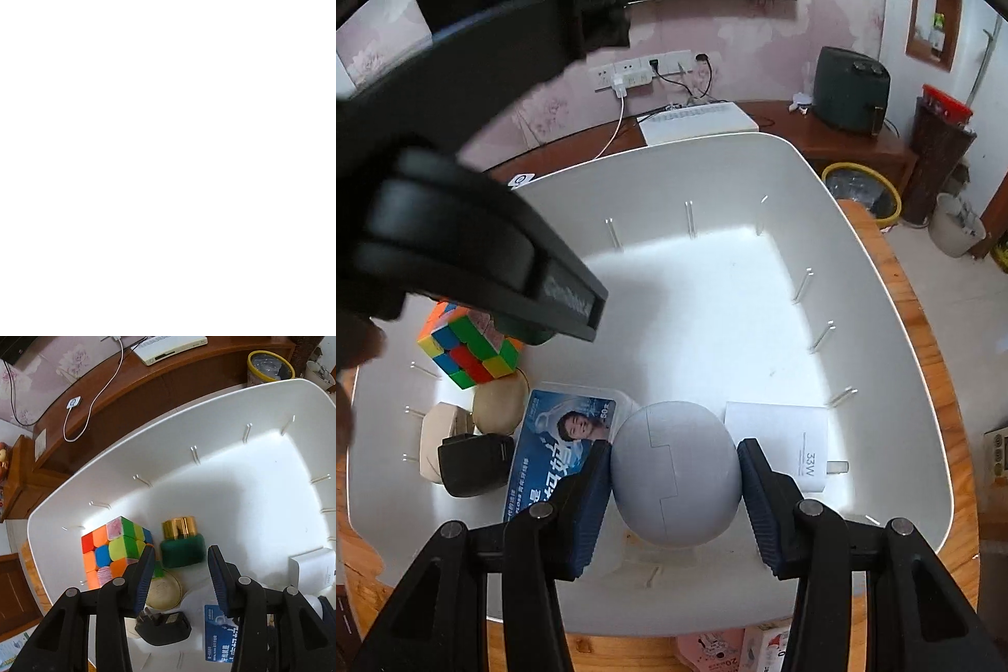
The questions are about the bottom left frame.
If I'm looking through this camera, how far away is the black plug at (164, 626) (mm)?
Looking through the camera, the black plug at (164, 626) is about 122 millimetres away.
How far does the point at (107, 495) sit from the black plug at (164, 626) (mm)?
A straight line from the black plug at (164, 626) to the point at (107, 495) would be 138 millimetres long.
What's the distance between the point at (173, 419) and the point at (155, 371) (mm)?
Taking depth into account, the point at (173, 419) and the point at (155, 371) are 643 millimetres apart.
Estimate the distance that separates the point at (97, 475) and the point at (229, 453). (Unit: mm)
Taking depth into account, the point at (97, 475) and the point at (229, 453) are 125 millimetres apart.
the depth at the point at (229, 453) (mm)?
The estimated depth of the point at (229, 453) from the camera is 152 millimetres.
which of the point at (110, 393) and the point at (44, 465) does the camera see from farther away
For the point at (110, 393) versus the point at (44, 465), the deeper object is the point at (44, 465).
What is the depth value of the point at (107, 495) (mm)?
The picture puts the point at (107, 495) at a depth of 155 millimetres.
